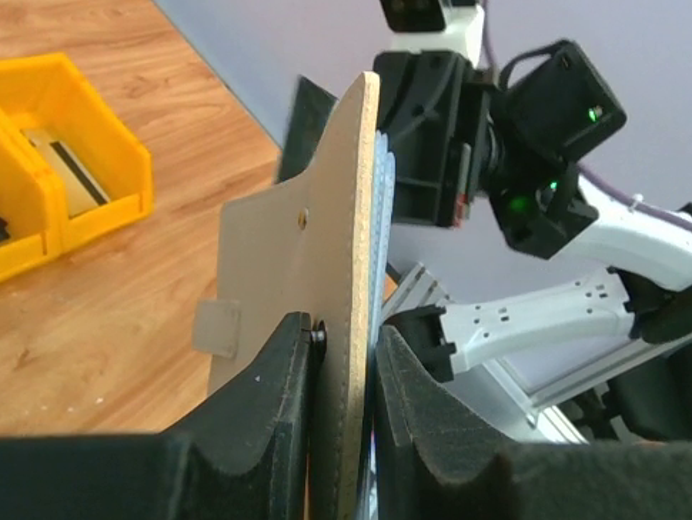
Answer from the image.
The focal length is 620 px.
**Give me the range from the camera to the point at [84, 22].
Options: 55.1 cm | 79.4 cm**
79.4 cm

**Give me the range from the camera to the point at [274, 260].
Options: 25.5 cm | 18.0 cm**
18.0 cm

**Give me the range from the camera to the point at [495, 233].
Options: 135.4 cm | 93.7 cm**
93.7 cm

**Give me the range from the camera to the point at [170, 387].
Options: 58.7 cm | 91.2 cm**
58.7 cm

